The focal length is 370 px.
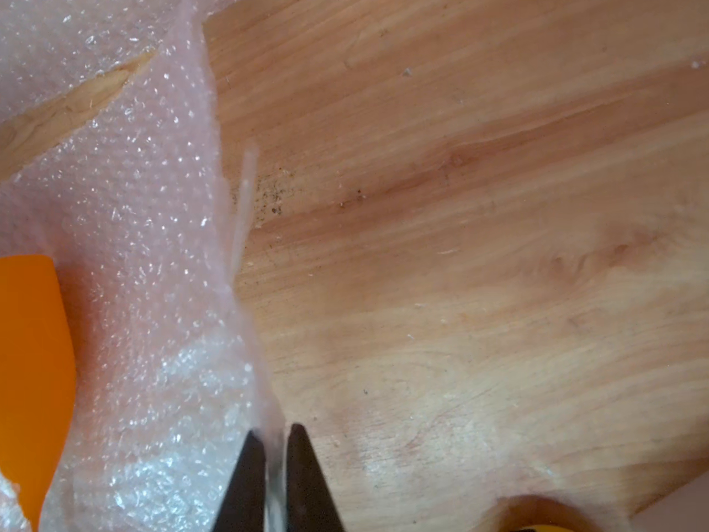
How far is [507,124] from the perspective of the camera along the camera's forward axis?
17.5 centimetres

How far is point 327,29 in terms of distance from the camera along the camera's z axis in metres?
0.174

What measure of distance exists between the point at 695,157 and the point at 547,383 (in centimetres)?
10.0

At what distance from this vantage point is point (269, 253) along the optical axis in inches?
7.09

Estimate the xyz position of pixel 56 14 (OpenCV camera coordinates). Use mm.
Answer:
(-173, -137, 177)

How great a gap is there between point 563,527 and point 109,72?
29.3cm

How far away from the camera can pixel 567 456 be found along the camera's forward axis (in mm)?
177

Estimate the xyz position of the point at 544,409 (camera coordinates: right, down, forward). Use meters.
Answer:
(0.075, 0.054, 0.177)

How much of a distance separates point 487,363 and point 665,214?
8.7 centimetres

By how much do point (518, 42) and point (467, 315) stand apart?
0.113 m

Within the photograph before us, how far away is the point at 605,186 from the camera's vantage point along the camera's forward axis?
0.174 meters

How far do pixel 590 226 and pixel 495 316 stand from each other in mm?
51

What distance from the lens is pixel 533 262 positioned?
0.578ft

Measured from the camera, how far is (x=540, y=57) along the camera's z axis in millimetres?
173

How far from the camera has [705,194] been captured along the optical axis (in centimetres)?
17.3

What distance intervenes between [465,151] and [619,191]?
60 mm

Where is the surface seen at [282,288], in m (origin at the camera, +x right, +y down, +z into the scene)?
(-0.037, 0.010, 0.181)

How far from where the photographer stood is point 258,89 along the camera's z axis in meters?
0.176
